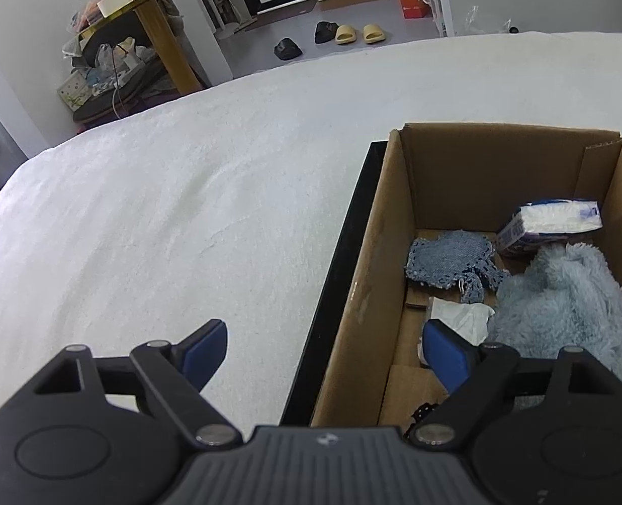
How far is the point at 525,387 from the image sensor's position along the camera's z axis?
85mm

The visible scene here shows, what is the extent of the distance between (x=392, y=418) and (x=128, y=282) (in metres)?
0.320

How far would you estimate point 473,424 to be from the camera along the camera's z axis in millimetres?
62

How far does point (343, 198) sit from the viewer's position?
0.350 metres

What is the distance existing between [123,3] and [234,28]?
2.293m

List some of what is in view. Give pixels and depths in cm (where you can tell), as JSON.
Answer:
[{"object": "tissue pack", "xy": [552, 220], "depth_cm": 16.8}, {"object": "crumpled white tissue", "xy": [460, 315], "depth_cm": 19.9}, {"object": "cardboard box", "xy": [371, 253], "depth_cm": 17.1}, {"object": "white bedspread", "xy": [154, 213], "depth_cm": 45.3}, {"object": "fluffy light-blue cloth", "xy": [567, 303], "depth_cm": 13.2}, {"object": "cluttered side table", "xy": [144, 4]}]

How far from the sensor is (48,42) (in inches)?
42.72

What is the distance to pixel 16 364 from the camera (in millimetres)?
367

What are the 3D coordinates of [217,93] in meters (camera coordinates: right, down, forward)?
(-0.175, -0.293, 0.636)

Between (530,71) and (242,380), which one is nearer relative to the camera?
(242,380)

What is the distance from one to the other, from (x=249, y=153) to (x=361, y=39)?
1.575 m

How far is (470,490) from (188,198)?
0.449 metres

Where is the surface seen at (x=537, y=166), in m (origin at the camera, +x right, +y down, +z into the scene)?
(0.136, -0.051, 0.192)

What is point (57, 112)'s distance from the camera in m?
1.214

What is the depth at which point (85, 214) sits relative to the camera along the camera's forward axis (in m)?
0.535

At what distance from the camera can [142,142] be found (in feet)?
2.039

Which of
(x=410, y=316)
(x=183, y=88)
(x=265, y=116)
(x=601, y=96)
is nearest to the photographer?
(x=410, y=316)

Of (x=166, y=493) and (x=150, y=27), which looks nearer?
(x=166, y=493)
